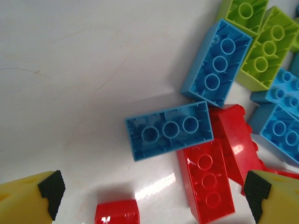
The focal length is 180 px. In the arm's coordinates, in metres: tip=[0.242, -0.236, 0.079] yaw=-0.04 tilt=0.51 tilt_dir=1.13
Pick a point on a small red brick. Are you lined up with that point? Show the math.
Small red brick: pixel (116, 212)
Spot straight below the gripper: (141, 161)
Error right in the image ≈ -0.017 m
Error up in the image ≈ -0.037 m
Image right, in the arm's axes = (cos(yaw), sin(yaw)) = (cos(-0.04), sin(-0.04)) = (0.999, -0.040)
Image up, in the arm's axes = (-sin(yaw), cos(yaw)) = (0.040, 0.999)
Move = error right × image right + error up × image up = -0.017 × (0.999, -0.040) + (-0.037) × (0.040, 0.999) = (-0.018, -0.036) m
New position = tip + move = (0.242, -0.236) + (-0.018, -0.036) = (0.224, -0.272) m
Length of the move = √((-0.018)² + (-0.036)²) = 0.040 m
Lined up (within 0.02 m)? 0.040 ≥ 0.02, so no
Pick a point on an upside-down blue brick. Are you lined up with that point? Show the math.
Upside-down blue brick: pixel (169, 130)
Spot straight below the gripper: (141, 161)
Error right in the image ≈ 0.023 m
Error up in the image ≈ 0.021 m
Image right, in the arm's axes = (cos(yaw), sin(yaw)) = (cos(-0.04), sin(-0.04)) = (0.999, -0.040)
Image up, in the arm's axes = (-sin(yaw), cos(yaw)) = (0.040, 0.999)
Move = error right × image right + error up × image up = 0.023 × (0.999, -0.040) + 0.021 × (0.040, 0.999) = (0.024, 0.020) m
New position = tip + move = (0.242, -0.236) + (0.024, 0.020) = (0.266, -0.216) m
Length of the move = √(0.024² + 0.020²) = 0.031 m
Lined up (within 0.02 m)? 0.031 ≥ 0.02, so no
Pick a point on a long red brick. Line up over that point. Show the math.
Long red brick: pixel (208, 186)
Spot straight below the gripper: (141, 161)
Error right in the image ≈ 0.055 m
Error up in the image ≈ -0.025 m
Image right, in the arm's axes = (cos(yaw), sin(yaw)) = (cos(-0.04), sin(-0.04)) = (0.999, -0.040)
Image up, in the arm's axes = (-sin(yaw), cos(yaw)) = (0.040, 0.999)
Move = error right × image right + error up × image up = 0.055 × (0.999, -0.040) + (-0.025) × (0.040, 0.999) = (0.054, -0.027) m
New position = tip + move = (0.242, -0.236) + (0.054, -0.027) = (0.296, -0.263) m
Length of the move = √(0.054² + (-0.027)²) = 0.060 m
Lined up before the move (within 0.02 m)? 0.060 ≥ 0.02, so no
